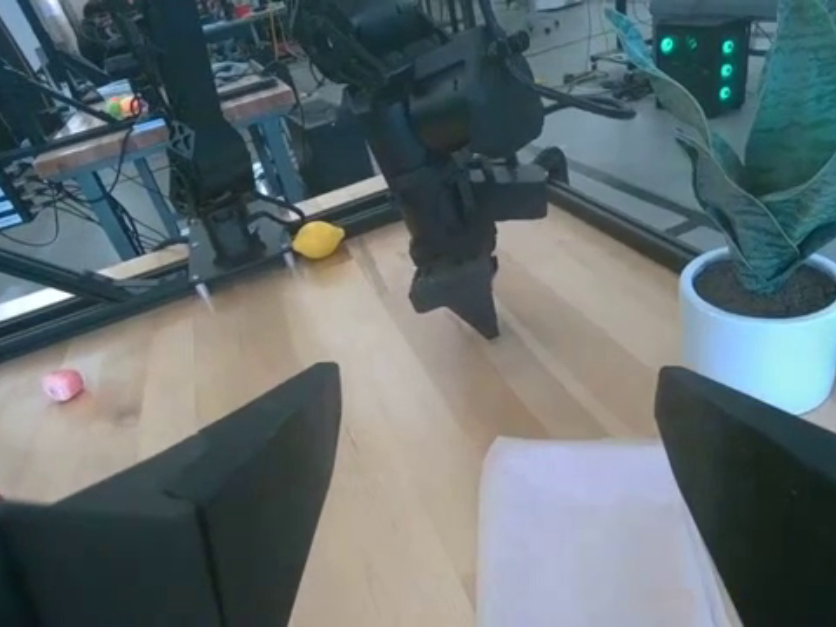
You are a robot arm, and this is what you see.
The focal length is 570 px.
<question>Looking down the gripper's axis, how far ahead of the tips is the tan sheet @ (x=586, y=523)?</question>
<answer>14.9 centimeters</answer>
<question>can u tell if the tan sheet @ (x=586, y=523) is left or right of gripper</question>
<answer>right</answer>
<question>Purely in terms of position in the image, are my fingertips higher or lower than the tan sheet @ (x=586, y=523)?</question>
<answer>higher</answer>
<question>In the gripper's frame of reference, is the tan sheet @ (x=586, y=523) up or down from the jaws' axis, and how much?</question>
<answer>down by 15.6 centimeters</answer>
